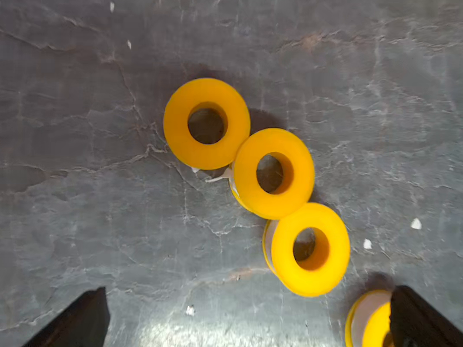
Determine the physical width of the yellow roll at <204, 94>. Use cm. 5.7 cm or so.
Please tell me the depth of the yellow roll at <204, 94> as seen from the camera. Use cm. Around 19.7 cm.
